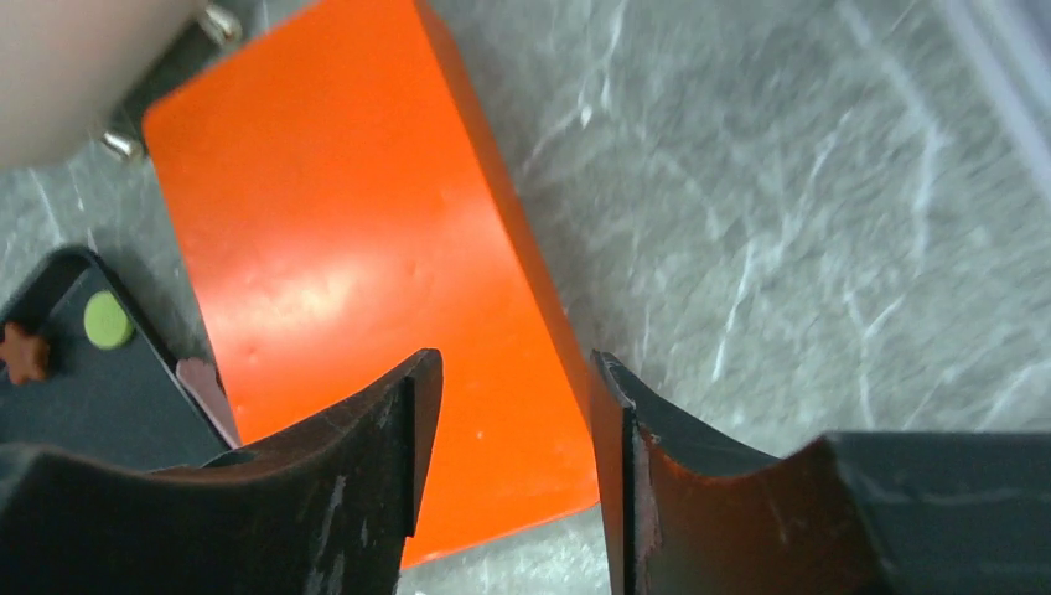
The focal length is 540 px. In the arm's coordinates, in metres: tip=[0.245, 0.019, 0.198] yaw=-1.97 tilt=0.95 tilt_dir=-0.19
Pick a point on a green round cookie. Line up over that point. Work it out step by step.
Green round cookie: at (107, 322)
Where the gripper would land: (613, 339)
Gap right in the picture: about -0.397 m
Gap up in the picture: about 0.008 m
Picture right, in the arm's axes = (cos(yaw), sin(yaw)) = (cos(-1.97), sin(-1.97)) = (-0.389, -0.921)
Picture up, in the arm's axes = (-sin(yaw), cos(yaw)) = (0.921, -0.389)
Move = gap right * picture right + gap up * picture up = -0.397 * (-0.389, -0.921) + 0.008 * (0.921, -0.389) = (0.162, 0.363) m
New position = tip + move = (0.245, 0.019) + (0.162, 0.363) = (0.407, 0.382) m
Distance to move = sqrt(0.162^2 + 0.363^2) = 0.398 m
Lined up before the move (within 0.02 m)? 0.398 >= 0.02, so no
